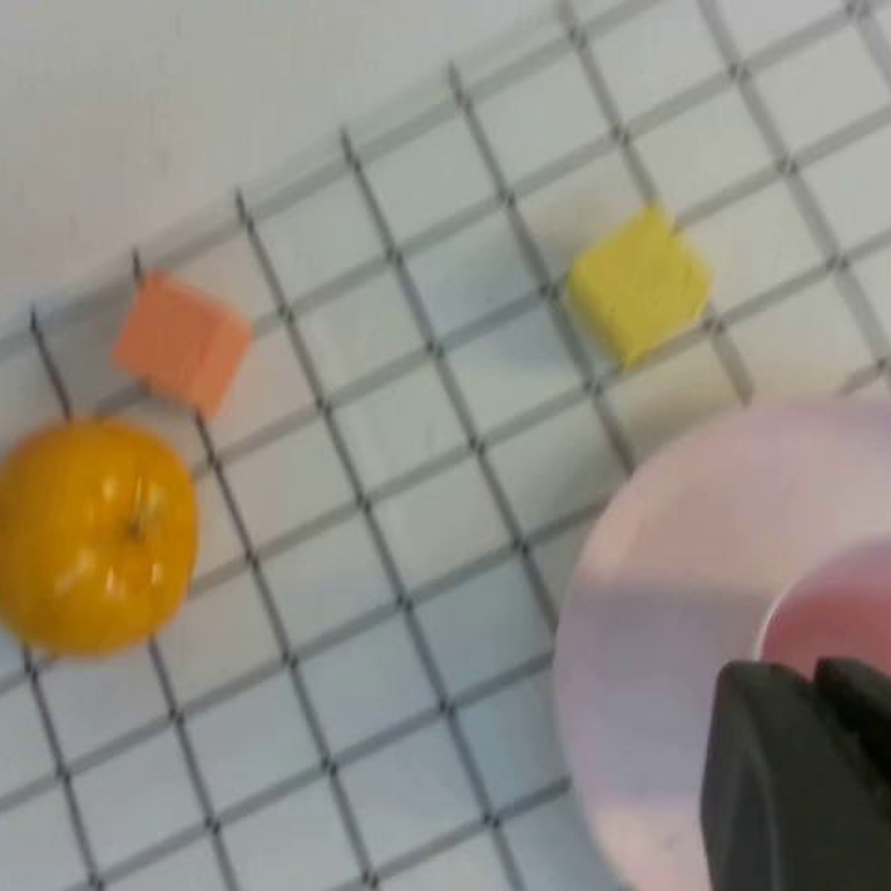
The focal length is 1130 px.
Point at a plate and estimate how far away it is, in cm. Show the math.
Pixel: (763, 492)
Edges: (582, 800), (871, 404)
Size in the image = √((871 - 582)² + (800 - 404)²) = 490 px
True size ≈ 17.2 cm
Distance = focal length · true size / size in the image = 1130 · 17.2 / 490 = 39.7 cm
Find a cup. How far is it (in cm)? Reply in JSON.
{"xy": [878, 604], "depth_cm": 38.7}
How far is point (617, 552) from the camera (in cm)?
41.1
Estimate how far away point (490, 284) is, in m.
0.46
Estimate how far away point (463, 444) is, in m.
0.46
